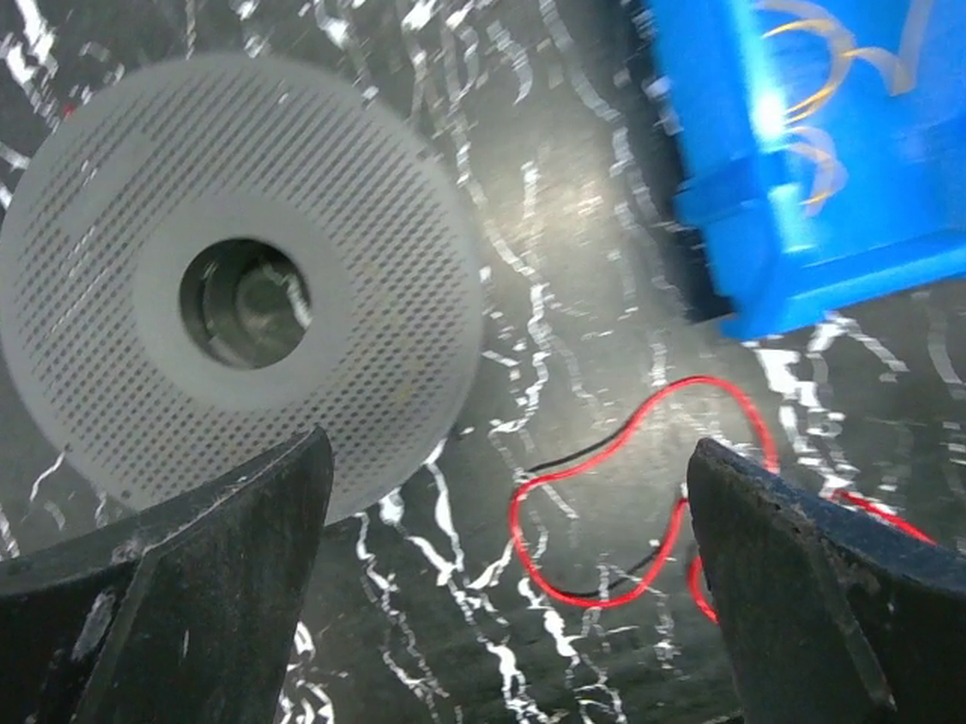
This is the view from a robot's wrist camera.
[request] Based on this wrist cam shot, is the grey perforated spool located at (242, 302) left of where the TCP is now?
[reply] yes
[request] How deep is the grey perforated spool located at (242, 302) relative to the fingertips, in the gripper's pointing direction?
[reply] around 155 millimeters
